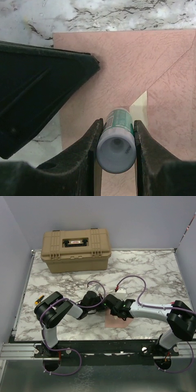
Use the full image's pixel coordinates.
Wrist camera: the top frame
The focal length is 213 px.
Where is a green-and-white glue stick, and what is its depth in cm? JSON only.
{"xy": [116, 148], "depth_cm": 10.4}
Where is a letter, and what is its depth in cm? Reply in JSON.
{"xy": [138, 105], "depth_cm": 17.3}
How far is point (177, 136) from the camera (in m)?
0.18
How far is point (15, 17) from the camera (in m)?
0.17
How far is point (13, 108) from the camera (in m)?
0.13
